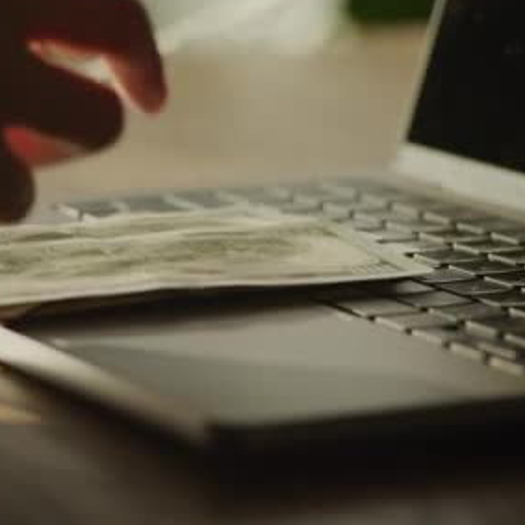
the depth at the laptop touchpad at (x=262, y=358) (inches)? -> ~22.2 inches
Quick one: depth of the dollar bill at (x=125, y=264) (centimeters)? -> ~63.6 centimeters
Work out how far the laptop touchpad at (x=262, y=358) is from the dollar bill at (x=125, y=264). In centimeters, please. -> ~8.0 centimeters
